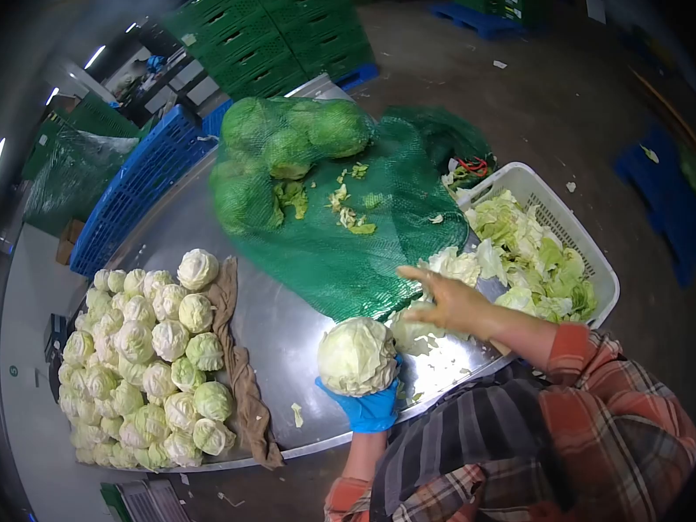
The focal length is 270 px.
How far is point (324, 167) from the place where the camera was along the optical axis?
0.747 m

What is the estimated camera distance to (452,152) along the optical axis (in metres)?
1.104

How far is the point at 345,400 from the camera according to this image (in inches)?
14.72

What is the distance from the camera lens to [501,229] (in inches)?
29.65

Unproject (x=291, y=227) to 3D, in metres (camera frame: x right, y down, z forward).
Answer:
(-0.138, -0.082, 0.645)

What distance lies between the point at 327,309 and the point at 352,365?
0.230 meters

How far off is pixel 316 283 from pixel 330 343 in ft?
0.722

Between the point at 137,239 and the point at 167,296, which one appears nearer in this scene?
the point at 167,296

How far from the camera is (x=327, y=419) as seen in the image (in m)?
0.518

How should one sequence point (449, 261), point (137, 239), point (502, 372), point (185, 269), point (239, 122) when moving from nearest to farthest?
point (502, 372) < point (449, 261) < point (239, 122) < point (185, 269) < point (137, 239)

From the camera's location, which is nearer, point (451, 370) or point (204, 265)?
point (451, 370)

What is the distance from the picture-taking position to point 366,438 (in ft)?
1.162

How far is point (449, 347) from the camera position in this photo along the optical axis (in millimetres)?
491

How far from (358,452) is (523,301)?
40.4cm

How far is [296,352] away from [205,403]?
0.268m

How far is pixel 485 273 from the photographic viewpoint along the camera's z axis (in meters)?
0.506

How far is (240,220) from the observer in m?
0.640

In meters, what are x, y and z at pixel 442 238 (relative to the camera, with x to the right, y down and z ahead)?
(0.203, -0.049, 0.556)

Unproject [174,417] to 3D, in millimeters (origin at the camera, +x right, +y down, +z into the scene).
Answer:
(-446, 408, 507)

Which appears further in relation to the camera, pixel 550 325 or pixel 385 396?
pixel 385 396

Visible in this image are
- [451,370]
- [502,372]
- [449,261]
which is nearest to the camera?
[502,372]

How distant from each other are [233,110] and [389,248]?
549 millimetres

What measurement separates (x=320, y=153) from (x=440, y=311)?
1.579 ft
